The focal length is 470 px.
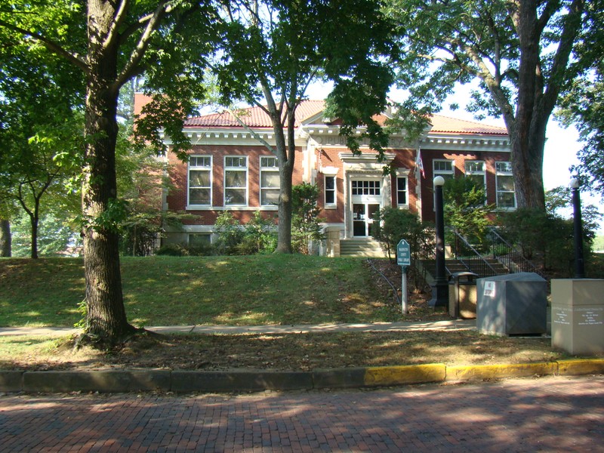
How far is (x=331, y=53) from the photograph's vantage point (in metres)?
8.52

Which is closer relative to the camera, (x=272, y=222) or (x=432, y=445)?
(x=432, y=445)

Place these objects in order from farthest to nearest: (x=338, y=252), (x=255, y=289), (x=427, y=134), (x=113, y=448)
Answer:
(x=427, y=134)
(x=338, y=252)
(x=255, y=289)
(x=113, y=448)

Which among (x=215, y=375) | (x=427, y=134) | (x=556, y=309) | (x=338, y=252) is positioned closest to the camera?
(x=215, y=375)

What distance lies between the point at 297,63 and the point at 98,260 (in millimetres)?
5351

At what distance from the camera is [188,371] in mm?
6480

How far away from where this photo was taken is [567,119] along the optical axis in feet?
98.9

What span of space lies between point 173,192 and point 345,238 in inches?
371

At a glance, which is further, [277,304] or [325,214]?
[325,214]

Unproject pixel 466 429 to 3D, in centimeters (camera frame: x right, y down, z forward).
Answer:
(167, 207, 478)

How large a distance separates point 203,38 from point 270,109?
8171mm

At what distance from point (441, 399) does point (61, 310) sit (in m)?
10.0

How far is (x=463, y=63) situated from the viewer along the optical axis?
20922mm

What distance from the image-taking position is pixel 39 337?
8992mm

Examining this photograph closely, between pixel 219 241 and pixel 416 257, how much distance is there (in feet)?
35.9

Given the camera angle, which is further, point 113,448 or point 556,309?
point 556,309

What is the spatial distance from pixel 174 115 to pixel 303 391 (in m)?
6.81

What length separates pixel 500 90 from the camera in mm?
18484

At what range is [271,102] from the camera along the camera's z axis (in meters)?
17.7

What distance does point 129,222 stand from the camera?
803 inches

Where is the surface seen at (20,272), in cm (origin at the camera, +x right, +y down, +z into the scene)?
(-862, 142, 1441)

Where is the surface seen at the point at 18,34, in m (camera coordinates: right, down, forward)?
(-5.77, -3.91, 9.59)

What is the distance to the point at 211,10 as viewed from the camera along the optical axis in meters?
9.54
